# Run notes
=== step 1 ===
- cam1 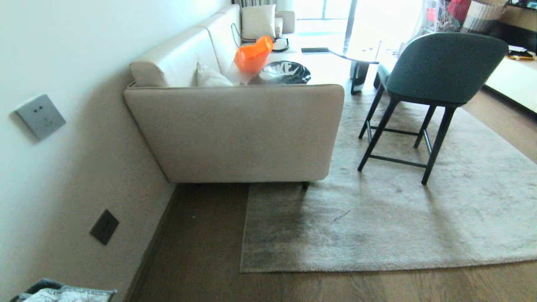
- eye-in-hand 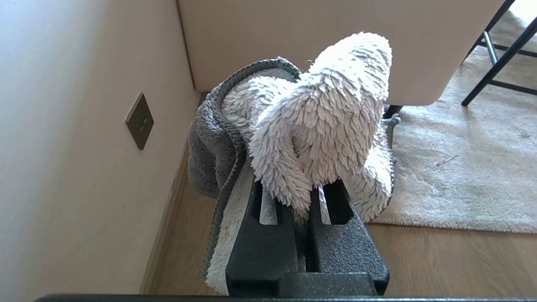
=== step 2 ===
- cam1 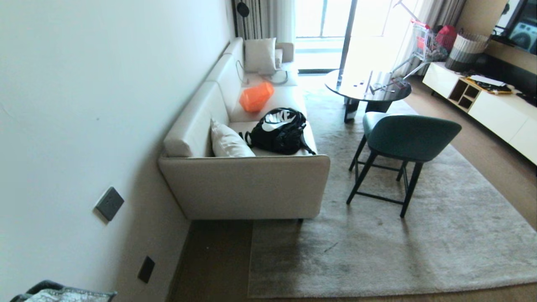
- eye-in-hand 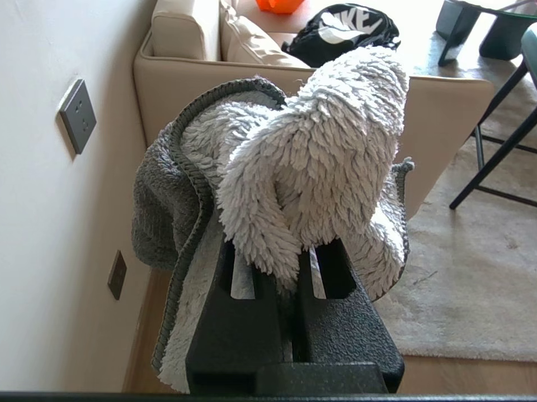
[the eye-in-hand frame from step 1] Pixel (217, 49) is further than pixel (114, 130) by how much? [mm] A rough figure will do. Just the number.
350
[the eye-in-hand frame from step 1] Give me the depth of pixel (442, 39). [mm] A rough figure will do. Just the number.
755
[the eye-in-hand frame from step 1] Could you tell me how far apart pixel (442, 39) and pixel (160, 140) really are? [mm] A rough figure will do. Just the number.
802
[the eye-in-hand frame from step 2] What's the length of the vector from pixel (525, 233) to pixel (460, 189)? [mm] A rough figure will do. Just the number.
279
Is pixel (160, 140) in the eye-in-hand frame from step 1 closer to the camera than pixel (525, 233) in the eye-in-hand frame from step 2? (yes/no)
yes
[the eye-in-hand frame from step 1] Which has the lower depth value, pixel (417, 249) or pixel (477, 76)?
pixel (417, 249)
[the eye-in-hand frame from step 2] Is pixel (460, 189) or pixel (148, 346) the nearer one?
pixel (148, 346)
